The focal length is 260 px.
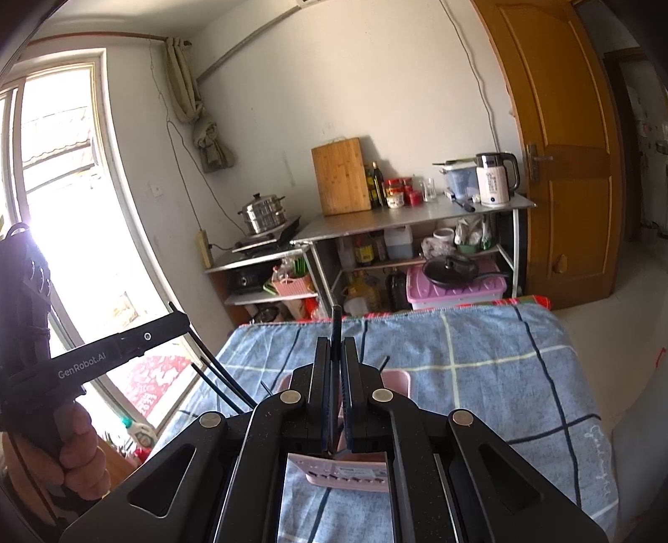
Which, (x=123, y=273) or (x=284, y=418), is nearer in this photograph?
(x=284, y=418)

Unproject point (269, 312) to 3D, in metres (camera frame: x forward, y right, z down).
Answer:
(1.691, -0.435, 0.277)

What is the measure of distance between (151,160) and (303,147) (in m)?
0.948

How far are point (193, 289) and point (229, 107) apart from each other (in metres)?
1.265

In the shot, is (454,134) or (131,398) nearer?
(454,134)

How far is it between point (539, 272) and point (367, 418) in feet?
5.016

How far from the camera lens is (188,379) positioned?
4.691 ft

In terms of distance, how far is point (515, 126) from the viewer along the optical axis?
3.526 ft

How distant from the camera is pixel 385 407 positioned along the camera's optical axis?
7.1 cm

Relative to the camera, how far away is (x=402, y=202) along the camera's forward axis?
4.468 feet

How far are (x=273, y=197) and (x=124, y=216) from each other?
0.885 m

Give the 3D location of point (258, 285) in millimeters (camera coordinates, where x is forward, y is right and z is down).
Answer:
(1567, -474, 86)

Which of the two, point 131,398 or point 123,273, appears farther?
point 123,273

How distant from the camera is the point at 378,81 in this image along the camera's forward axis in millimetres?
1199

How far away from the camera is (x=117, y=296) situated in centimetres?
291.3

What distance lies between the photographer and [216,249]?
1.580 meters

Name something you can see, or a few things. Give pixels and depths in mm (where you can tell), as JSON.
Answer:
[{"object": "basket", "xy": [397, 383], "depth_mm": 251}, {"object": "black chopstick", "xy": [336, 326]}]

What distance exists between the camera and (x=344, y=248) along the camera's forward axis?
1559 mm
